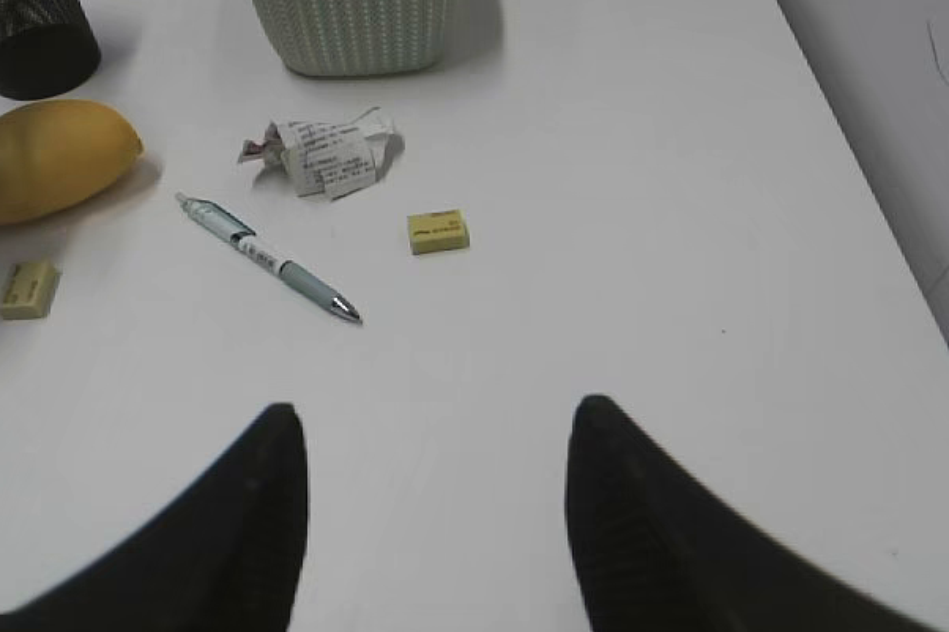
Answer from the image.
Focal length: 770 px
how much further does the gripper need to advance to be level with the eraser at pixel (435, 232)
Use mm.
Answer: 315 mm in the pointing direction.
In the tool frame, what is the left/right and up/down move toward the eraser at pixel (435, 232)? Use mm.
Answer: It's 4 mm to the right and 75 mm down.
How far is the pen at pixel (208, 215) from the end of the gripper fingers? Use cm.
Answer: Around 36.8 cm, I'd say.
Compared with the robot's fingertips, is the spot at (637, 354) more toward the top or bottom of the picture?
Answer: The spot at (637, 354) is closer to the top edge than the robot's fingertips.
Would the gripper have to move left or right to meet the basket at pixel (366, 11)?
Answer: Left for the basket at pixel (366, 11).
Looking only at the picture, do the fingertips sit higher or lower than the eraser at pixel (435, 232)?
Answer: In the picture, the fingertips appear lower than the eraser at pixel (435, 232).
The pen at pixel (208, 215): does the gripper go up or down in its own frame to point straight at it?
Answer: For pointing at the pen at pixel (208, 215), the required vertical shift in the gripper's own frame is down.
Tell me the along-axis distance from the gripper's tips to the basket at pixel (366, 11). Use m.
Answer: The basket at pixel (366, 11): 0.420 m.
